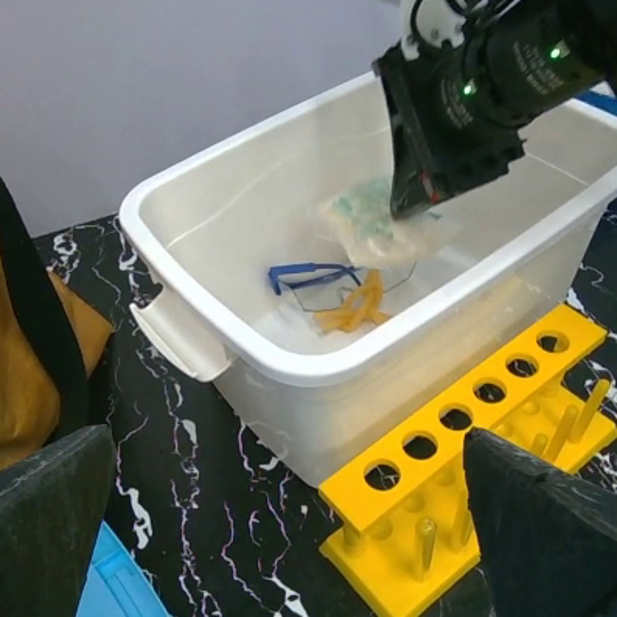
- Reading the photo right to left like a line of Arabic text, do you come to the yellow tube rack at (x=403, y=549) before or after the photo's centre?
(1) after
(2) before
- 2
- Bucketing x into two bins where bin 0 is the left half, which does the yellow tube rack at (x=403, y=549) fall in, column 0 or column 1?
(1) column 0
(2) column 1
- 2
